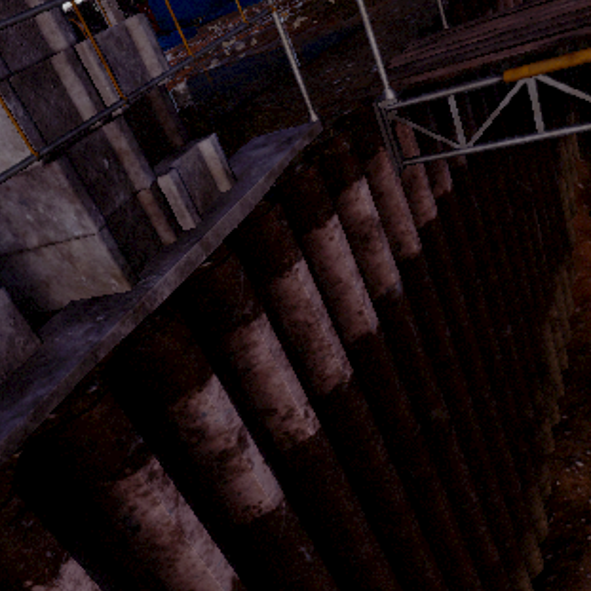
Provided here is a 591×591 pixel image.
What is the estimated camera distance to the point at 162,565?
104 inches

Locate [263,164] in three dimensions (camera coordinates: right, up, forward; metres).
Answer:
(-0.22, 0.85, 3.96)

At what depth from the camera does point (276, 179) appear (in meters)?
3.85

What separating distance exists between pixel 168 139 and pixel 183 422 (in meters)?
1.82

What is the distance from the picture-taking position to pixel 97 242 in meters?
2.89

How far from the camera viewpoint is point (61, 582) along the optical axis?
2118mm

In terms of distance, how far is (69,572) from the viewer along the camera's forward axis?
2.14m

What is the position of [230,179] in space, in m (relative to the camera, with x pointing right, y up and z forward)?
(-0.42, 0.72, 3.80)

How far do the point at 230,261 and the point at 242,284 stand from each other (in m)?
0.14

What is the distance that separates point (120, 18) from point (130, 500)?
30.0 metres

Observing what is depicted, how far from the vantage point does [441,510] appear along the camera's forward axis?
510cm

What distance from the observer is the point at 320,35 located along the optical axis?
8.03 metres

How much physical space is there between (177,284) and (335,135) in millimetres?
1594

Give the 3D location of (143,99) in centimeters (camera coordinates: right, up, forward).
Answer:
(-91, 115, 357)

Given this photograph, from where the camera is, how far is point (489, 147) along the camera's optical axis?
4166 mm

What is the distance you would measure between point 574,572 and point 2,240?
7369 mm

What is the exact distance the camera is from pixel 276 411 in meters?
3.37

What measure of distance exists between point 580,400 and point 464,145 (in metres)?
5.99

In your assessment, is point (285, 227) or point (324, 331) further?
point (324, 331)

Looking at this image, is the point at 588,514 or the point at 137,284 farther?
the point at 588,514

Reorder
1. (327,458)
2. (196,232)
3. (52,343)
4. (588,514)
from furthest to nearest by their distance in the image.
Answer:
(588,514)
(327,458)
(196,232)
(52,343)

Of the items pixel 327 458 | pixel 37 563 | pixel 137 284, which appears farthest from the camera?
pixel 327 458
